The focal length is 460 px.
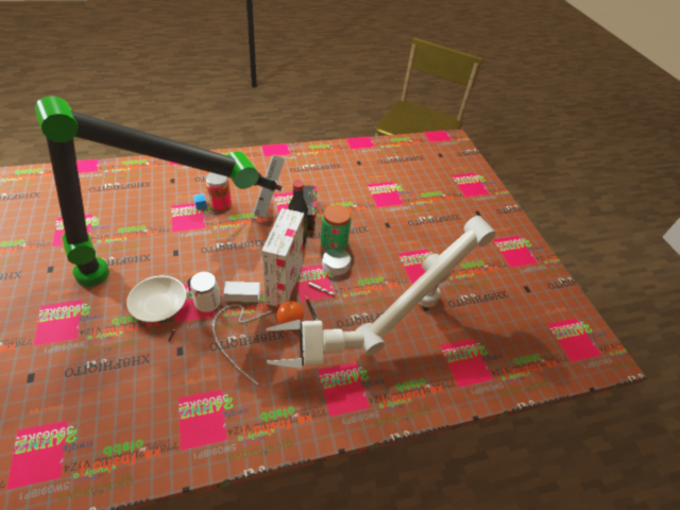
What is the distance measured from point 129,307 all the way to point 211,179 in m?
0.46

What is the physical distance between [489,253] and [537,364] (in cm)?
39.5

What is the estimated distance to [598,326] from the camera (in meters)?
1.31

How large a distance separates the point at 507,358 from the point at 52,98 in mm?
1232

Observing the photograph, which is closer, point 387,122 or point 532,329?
point 532,329

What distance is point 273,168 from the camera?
1377mm

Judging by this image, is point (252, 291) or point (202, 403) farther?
point (252, 291)

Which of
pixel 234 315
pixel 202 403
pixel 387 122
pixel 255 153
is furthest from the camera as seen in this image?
pixel 387 122

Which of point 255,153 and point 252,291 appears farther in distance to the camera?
point 255,153

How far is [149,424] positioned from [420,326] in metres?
0.71

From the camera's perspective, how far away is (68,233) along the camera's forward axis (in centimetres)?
113.1

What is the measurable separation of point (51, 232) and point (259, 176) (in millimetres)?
674

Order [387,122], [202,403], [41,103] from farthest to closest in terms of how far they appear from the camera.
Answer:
[387,122]
[202,403]
[41,103]

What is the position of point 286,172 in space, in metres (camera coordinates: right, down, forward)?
(-0.194, -0.297, 1.651)

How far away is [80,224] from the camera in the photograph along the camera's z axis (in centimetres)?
112.4

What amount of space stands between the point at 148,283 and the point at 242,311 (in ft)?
0.90

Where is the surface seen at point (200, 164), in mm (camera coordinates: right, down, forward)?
(-331, -215, 1084)

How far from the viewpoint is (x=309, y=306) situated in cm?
126.7

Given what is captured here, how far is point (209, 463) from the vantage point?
985 mm

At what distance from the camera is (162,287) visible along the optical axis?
4.148ft

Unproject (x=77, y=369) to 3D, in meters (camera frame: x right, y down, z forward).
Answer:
(-0.631, 0.274, 1.099)

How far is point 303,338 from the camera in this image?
109.8 centimetres

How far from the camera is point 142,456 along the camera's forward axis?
3.226 feet
